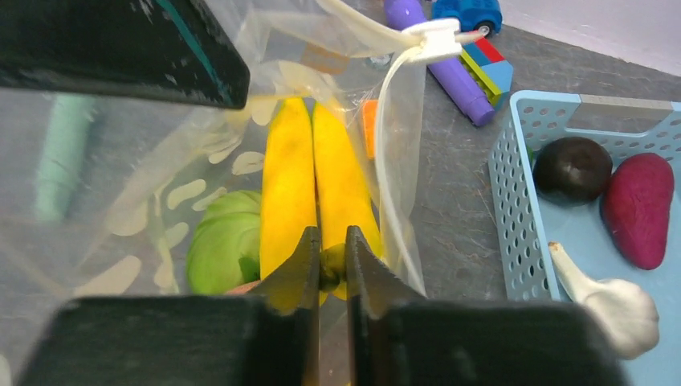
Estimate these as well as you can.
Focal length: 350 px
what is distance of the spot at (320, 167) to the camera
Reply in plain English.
The camera sees the spot at (320, 167) at a depth of 164 millimetres.
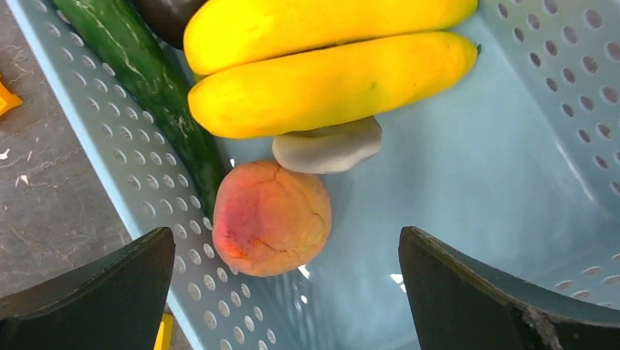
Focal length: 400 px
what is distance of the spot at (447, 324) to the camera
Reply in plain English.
The camera sees the spot at (447, 324) at a depth of 104 millimetres.
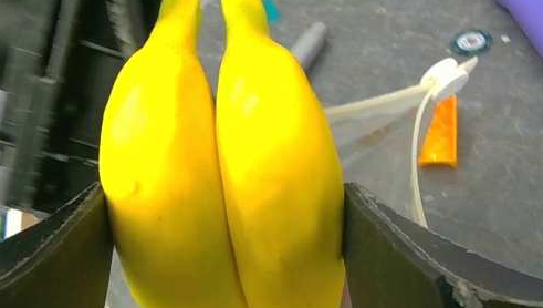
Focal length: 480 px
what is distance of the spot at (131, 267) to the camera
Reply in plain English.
The camera sees the spot at (131, 267) at a depth of 134 millimetres.
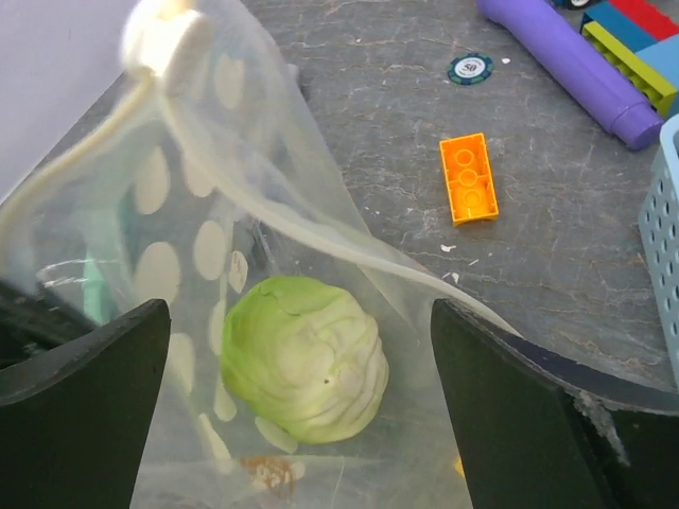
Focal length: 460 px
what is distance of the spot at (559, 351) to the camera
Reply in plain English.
The camera sees the spot at (559, 351) at a depth of 296 millimetres.
